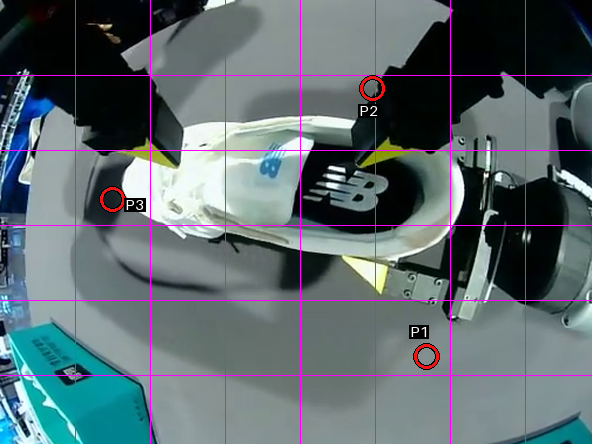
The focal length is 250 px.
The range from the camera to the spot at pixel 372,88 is 0.215 m.
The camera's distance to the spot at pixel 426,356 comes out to 0.185 m.
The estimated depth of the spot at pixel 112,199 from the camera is 0.288 m.
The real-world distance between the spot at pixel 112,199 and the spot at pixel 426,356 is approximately 0.433 m.
